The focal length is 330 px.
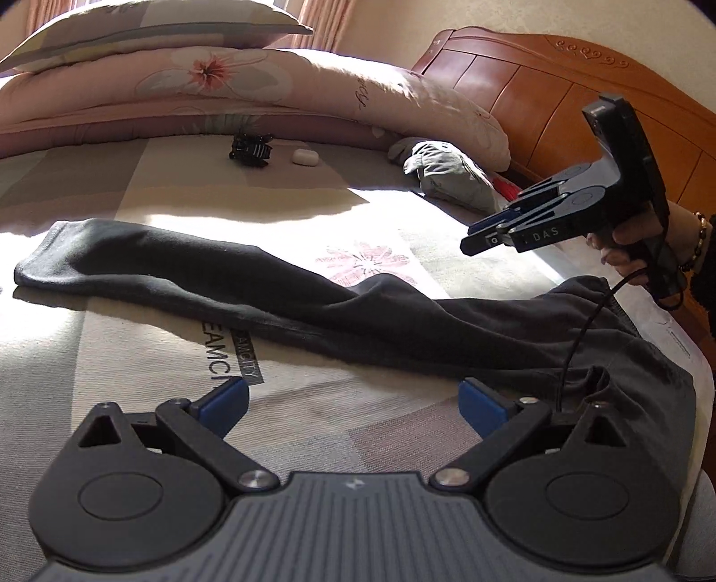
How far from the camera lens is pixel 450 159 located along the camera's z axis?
55.4 centimetres

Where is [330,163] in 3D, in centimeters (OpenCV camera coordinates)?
(-4.6, -26.2, 59.3)

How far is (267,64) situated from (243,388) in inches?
25.35

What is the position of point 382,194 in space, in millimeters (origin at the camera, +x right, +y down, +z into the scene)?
(46, -175, 524)

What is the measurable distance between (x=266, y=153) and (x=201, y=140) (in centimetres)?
16.8

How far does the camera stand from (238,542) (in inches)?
1.67

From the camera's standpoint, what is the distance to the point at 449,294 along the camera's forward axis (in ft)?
1.154

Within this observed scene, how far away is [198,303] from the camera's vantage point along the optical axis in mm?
228

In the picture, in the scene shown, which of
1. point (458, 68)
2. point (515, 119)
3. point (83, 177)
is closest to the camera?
point (83, 177)

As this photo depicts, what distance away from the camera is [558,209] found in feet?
0.649

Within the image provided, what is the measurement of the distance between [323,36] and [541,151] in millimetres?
1720

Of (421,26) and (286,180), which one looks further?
(421,26)

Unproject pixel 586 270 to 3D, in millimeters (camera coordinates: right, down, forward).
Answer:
(483, -66, 569)

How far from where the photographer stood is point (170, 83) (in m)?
0.445

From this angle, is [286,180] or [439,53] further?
[439,53]

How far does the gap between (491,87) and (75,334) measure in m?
1.458

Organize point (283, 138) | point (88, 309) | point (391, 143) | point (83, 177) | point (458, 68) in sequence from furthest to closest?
1. point (458, 68)
2. point (391, 143)
3. point (283, 138)
4. point (83, 177)
5. point (88, 309)

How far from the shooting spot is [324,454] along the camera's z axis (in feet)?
0.594

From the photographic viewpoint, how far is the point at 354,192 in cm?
50.0

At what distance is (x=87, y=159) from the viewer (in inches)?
15.62

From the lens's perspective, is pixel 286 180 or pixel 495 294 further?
pixel 286 180

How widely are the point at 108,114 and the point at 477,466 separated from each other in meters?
0.746

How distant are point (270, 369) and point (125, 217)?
0.259 m
